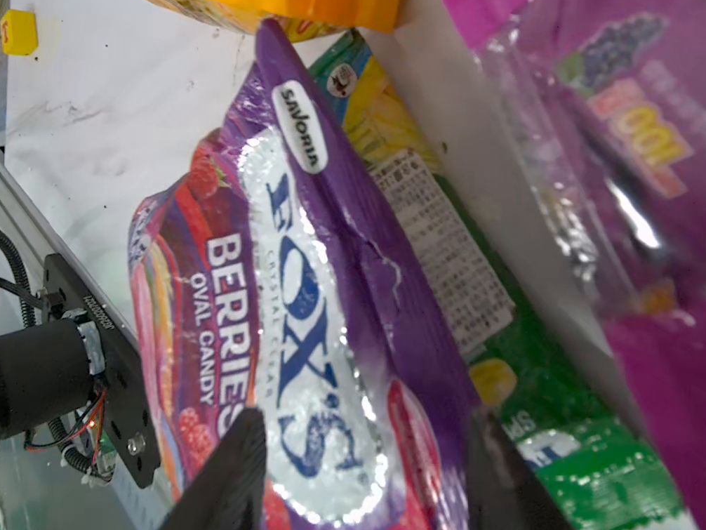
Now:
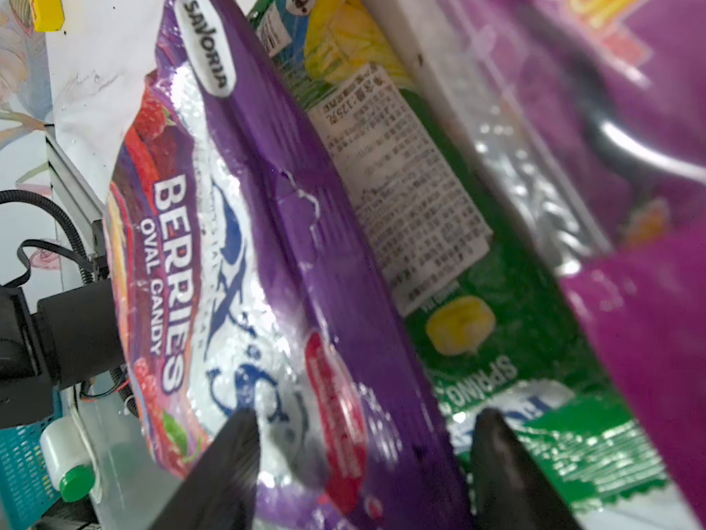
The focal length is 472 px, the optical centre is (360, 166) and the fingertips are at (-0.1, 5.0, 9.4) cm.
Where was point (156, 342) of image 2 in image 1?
[206, 392]
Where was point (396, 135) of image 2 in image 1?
[430, 214]
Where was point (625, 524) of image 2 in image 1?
out of view
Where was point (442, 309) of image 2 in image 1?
[472, 369]
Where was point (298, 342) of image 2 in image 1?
[380, 389]
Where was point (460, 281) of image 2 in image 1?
[487, 346]
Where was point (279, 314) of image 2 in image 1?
[363, 365]
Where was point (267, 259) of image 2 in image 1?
[353, 316]
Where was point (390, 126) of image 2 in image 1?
[425, 205]
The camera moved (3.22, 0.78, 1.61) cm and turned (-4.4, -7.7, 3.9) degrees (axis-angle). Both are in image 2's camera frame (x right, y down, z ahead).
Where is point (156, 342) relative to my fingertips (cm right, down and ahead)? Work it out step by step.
In image 1: (206, 392)
Lens distortion: small
Without the rotation = (206, 392) rotated by (4.4, 7.7, -3.9) degrees = (291, 350)
Parallax in x = 291 - 156 = 135 px
Pixels from centre = 291 - 360 = -69 px
Depth = (focal length * move right - pixels from centre * move ahead) / parallax = (472 * 3.22 - (-69) * 1.61) / 135 = (1519.84 - (-111.09)) / 135 = 1630.93 / 135 = 12.1 cm
Right of the camera: about -5.2 cm
Down from the camera: about 4.2 cm
Offset = (right, down, depth) - fingertips = (-5.2, 4.2, 12.1) - (-0.1, 5.0, 9.4) = (-5.1, -0.8, 2.7) cm
Would closing now pinch that exact spot? no
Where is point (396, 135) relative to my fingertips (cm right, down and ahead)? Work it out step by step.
In image 1: (430, 214)
Lens distortion: small
Without the rotation = (430, 214) rotated by (4.4, 7.7, -3.9) degrees = (498, 171)
Parallax in x = 498 - 396 = 102 px
Pixels from centre = 498 - 360 = 138 px
Depth = (focal length * move right - pixels from centre * move ahead) / parallax = (472 * 3.22 - 138 * 1.61) / 102 = (1519.84 - 222.18) / 102 = 1297.66 / 102 = 12.7 cm
Right of the camera = (x - centre x) * depth / focal length = (396 - 360) * 12.7 / 472 = 1.0 cm
Down from the camera = (y - centre y) * depth / focal length = (135 - 166) * 12.7 / 472 = -0.8 cm
Offset = (right, down, depth) - fingertips = (1.0, -0.8, 12.7) - (-0.1, 5.0, 9.4) = (1.1, -5.8, 3.3) cm
Would closing now pinch that exact spot? no
